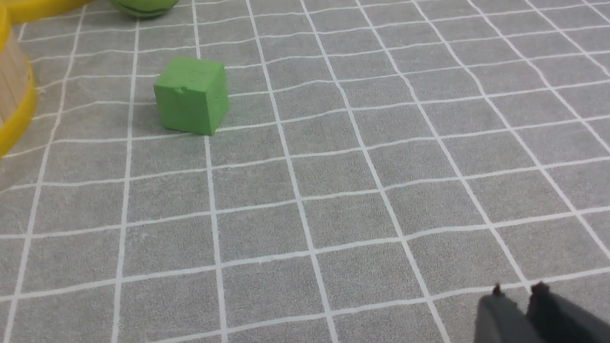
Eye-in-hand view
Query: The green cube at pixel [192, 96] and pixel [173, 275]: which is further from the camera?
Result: green cube at pixel [192, 96]
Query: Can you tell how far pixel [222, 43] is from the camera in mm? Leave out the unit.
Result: 455
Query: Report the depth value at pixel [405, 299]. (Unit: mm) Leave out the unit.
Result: 264
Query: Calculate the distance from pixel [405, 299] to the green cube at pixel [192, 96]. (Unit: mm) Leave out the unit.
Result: 176
